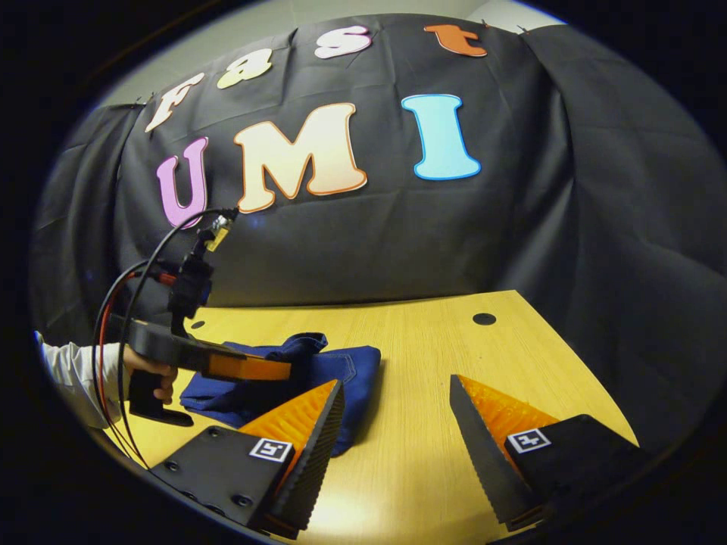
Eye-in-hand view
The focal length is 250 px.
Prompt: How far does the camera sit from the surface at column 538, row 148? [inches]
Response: Estimated at 18.2in.

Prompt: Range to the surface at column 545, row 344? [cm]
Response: Depth: 35.6cm.

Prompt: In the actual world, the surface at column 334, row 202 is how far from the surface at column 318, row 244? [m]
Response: Just about 0.131m.

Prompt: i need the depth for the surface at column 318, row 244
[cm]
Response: Roughly 63.3cm.

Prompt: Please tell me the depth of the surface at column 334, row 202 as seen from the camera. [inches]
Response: 23.2in, roughly.

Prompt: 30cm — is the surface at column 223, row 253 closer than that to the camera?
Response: nope

